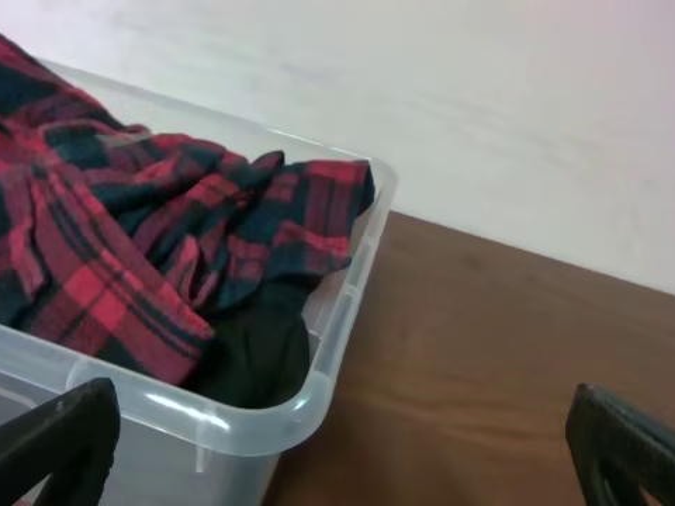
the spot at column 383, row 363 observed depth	36.6 cm
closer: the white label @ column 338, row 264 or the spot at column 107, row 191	not visible
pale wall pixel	column 529, row 113
